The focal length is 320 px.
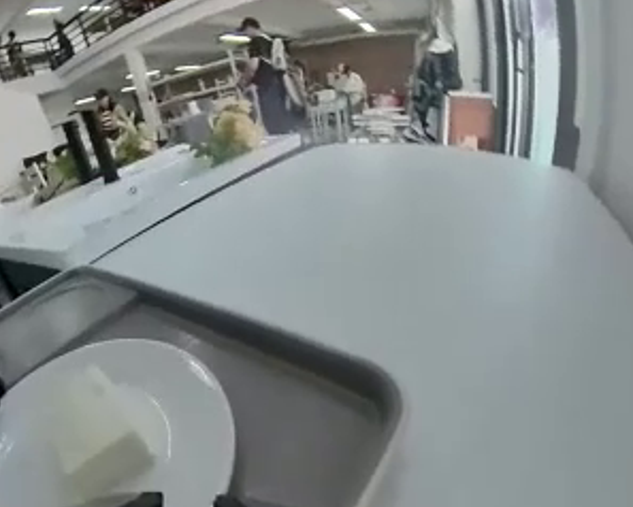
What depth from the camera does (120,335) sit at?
0.609ft

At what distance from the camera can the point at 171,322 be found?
0.199 metres

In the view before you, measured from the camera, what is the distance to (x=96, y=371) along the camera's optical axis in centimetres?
13.3

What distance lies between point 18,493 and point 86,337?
0.403 feet

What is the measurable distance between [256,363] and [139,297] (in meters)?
0.123

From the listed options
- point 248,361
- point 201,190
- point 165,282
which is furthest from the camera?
point 201,190

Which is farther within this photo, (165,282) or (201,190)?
(201,190)

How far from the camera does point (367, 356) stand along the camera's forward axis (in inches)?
7.15

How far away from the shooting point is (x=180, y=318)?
203mm

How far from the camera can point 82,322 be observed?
0.198 meters

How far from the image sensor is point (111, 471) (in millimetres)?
95

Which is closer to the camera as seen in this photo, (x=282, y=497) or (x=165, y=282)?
(x=282, y=497)

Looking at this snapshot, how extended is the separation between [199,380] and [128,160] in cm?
96.8

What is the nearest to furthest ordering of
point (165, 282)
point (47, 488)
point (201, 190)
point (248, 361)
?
point (47, 488) < point (248, 361) < point (165, 282) < point (201, 190)

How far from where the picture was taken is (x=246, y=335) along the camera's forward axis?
18.0 cm

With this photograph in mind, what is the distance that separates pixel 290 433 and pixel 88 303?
20.9cm

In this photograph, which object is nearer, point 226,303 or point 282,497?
point 282,497

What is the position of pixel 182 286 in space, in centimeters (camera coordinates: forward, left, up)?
(25.1, 10.9, -2.5)

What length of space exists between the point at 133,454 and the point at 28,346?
0.161m

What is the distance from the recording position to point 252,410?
14.0 cm

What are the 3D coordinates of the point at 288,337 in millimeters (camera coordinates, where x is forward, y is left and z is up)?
(170, 13, -44)

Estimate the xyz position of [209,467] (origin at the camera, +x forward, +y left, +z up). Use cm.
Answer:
(10.5, 3.7, -8.5)
